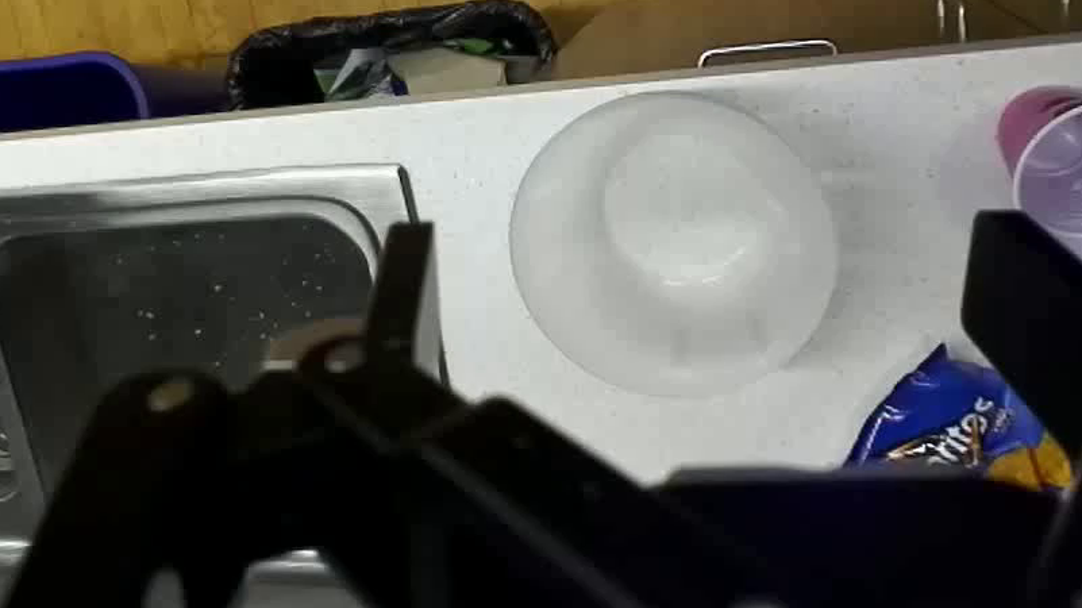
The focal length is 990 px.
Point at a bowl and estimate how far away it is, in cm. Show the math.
Position in the image: (589, 306)
Edge pixels: (511, 246), (838, 246)
Apparent span = 838 - 511 = 327 px
Actual span: about 21.4 cm
Depth = focal length * actual span / apparent span = 990 * 21.4 / 327 = 64.8 cm
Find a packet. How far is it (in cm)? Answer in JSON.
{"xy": [940, 419], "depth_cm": 66.5}
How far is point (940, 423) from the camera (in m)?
0.664
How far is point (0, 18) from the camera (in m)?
1.991
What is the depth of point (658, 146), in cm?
67.8
